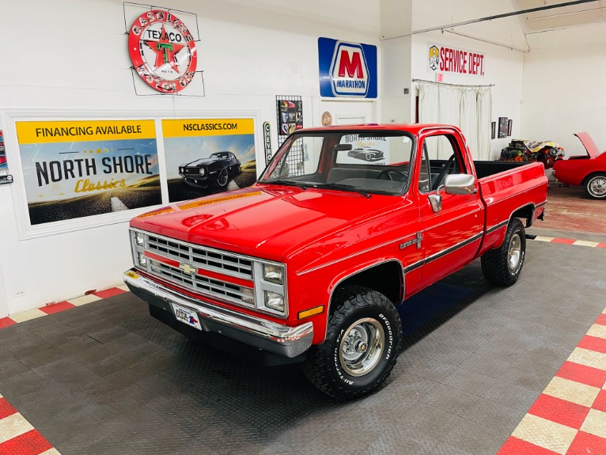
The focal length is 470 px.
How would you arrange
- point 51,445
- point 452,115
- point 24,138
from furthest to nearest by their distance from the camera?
point 452,115, point 24,138, point 51,445

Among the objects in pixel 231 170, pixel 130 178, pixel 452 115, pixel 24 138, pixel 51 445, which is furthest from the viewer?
pixel 452 115

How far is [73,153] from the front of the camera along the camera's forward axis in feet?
16.9

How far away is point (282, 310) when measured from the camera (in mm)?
2617

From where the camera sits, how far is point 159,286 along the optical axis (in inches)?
130

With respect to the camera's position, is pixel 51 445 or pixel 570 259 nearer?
pixel 51 445

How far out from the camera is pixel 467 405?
301 cm

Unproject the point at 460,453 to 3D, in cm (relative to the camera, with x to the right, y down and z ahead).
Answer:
(86, 123, 257)

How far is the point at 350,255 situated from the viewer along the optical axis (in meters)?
2.86

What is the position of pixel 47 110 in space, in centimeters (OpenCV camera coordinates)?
(-265, -122, 489)

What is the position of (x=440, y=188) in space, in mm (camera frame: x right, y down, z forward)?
(1112, -314, 3814)

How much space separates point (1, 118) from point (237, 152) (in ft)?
9.62

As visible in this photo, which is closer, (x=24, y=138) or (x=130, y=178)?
(x=24, y=138)

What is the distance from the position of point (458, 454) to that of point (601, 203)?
9.41 m

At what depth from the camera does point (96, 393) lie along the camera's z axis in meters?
3.31

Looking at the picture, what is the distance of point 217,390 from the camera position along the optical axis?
330cm

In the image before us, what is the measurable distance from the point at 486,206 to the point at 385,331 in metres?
1.79

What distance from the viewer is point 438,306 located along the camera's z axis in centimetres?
465

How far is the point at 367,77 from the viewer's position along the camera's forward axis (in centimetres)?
898

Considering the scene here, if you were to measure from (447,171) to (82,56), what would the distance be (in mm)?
4004

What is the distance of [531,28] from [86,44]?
12300mm

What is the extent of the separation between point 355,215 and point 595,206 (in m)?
8.80

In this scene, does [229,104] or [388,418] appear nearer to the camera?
[388,418]
